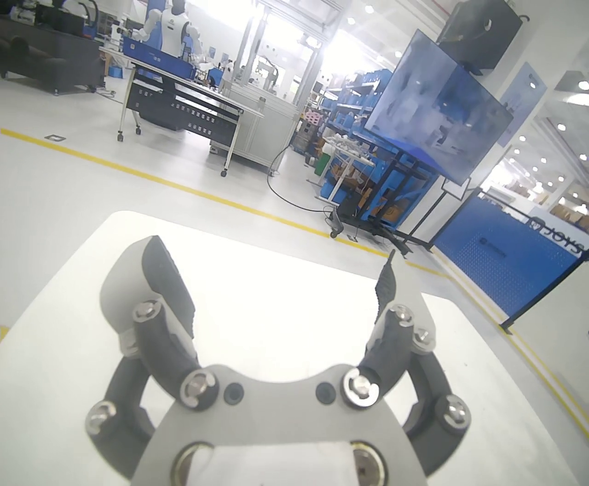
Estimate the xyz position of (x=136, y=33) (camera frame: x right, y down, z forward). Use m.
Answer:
(-1.723, -2.420, 2.309)

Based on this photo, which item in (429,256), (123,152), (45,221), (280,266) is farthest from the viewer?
(429,256)

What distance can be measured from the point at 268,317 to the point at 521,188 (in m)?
4.800

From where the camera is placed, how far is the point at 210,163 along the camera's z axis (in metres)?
2.625

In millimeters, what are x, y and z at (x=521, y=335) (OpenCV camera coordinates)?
(2638, 1034, 2244)

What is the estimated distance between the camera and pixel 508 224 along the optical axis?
8.462ft

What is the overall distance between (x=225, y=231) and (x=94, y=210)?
0.825 metres

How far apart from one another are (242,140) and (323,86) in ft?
14.893

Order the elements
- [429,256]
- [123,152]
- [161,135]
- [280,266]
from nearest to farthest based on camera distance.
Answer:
[280,266] < [123,152] < [161,135] < [429,256]

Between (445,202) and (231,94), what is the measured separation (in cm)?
324.5

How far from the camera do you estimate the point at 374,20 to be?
4368 mm

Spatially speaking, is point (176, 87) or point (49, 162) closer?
point (49, 162)

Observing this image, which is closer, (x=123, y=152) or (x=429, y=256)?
(x=123, y=152)

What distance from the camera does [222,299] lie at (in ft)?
1.164

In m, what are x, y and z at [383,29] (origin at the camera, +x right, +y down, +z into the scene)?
(2.110, -4.627, 4.441)

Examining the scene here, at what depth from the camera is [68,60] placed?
8.133ft

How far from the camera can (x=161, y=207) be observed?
1.604 m

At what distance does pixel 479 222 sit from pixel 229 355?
12.517ft

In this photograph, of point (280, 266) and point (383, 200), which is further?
point (383, 200)

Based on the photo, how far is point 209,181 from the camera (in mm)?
2254

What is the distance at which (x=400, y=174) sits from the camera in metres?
2.317

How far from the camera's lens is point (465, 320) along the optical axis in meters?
0.673

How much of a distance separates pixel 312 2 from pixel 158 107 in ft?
7.132
